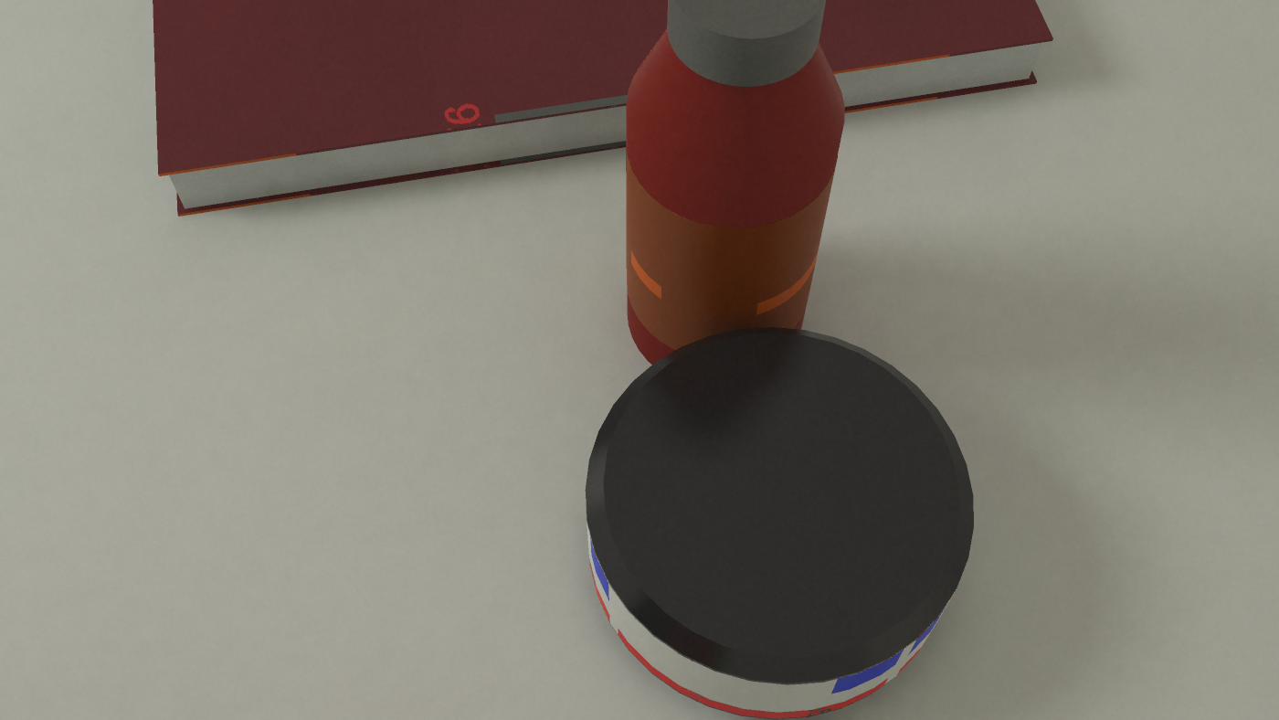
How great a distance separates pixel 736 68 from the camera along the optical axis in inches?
10.09

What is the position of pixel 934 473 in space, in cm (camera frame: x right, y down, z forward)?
(6.4, 2.5, 29.7)

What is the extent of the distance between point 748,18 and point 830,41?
0.137 meters

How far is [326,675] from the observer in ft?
1.015

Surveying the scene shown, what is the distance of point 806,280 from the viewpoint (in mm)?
323

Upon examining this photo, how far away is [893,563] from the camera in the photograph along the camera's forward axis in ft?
0.940

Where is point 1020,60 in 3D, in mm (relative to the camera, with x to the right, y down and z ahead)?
(109, -86, 391)

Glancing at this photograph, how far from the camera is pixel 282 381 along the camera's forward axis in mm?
348

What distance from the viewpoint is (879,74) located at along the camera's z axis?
1.258 ft

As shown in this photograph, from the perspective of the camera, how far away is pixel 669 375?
30.9 centimetres

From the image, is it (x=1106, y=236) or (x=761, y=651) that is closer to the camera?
(x=761, y=651)

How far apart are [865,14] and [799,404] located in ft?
0.454

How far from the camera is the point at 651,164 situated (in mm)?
281

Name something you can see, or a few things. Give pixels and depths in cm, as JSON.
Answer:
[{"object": "can", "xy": [776, 521], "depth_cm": 29.1}]

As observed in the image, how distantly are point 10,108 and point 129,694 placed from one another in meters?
0.183

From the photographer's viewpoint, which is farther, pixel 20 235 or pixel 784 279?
pixel 20 235

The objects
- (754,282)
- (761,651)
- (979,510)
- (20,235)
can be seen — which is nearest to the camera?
(761,651)

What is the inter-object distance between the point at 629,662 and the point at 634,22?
0.180m
